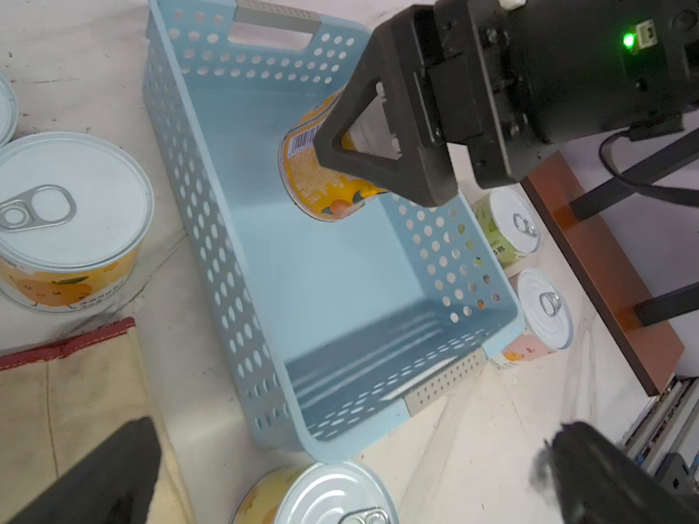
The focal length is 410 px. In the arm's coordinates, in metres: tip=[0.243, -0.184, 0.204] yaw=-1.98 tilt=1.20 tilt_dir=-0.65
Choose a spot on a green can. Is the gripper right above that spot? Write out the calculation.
Green can: at (503, 212)
Where the gripper would land: (184, 507)
Error right in the picture ≈ 0.247 m
Error up in the picture ≈ 0.243 m
Picture right, in the arm's axes = (cos(yaw), sin(yaw)) = (cos(-1.98), sin(-1.98)) = (-0.398, -0.917)
Picture up, in the arm's axes = (-sin(yaw), cos(yaw)) = (0.917, -0.398)
Move = error right * picture right + error up * picture up = 0.247 * (-0.398, -0.917) + 0.243 * (0.917, -0.398) = (0.125, -0.323) m
Target = tip + move = (0.243, -0.184) + (0.125, -0.323) = (0.368, -0.507) m
Distance to move = sqrt(0.125^2 + (-0.323)^2) = 0.346 m
Lined up (within 0.02 m)? 0.346 >= 0.02, so no
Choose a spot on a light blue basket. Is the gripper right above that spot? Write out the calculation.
Light blue basket: at (360, 310)
Where the gripper would land: (184, 507)
Error right in the picture ≈ 0.111 m
Error up in the picture ≈ 0.133 m
Picture right, in the arm's axes = (cos(yaw), sin(yaw)) = (cos(-1.98), sin(-1.98)) = (-0.398, -0.917)
Picture up, in the arm's axes = (-sin(yaw), cos(yaw)) = (0.917, -0.398)
Move = error right * picture right + error up * picture up = 0.111 * (-0.398, -0.917) + 0.133 * (0.917, -0.398) = (0.078, -0.155) m
Target = tip + move = (0.243, -0.184) + (0.078, -0.155) = (0.321, -0.339) m
Distance to move = sqrt(0.078^2 + (-0.155)^2) = 0.174 m
Lined up (within 0.02 m)? 0.174 >= 0.02, so no
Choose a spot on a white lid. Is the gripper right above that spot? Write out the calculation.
White lid: at (99, 225)
Where the gripper would land: (184, 507)
Error right in the picture ≈ -0.081 m
Error up in the picture ≈ 0.107 m
Picture right, in the arm's axes = (cos(yaw), sin(yaw)) = (cos(-1.98), sin(-1.98)) = (-0.398, -0.917)
Picture up, in the arm's axes = (-sin(yaw), cos(yaw)) = (0.917, -0.398)
Move = error right * picture right + error up * picture up = -0.081 * (-0.398, -0.917) + 0.107 * (0.917, -0.398) = (0.130, 0.032) m
Target = tip + move = (0.243, -0.184) + (0.130, 0.032) = (0.373, -0.152) m
Distance to move = sqrt(0.130^2 + 0.032^2) = 0.134 m
Lined up (within 0.02 m)? 0.134 >= 0.02, so no
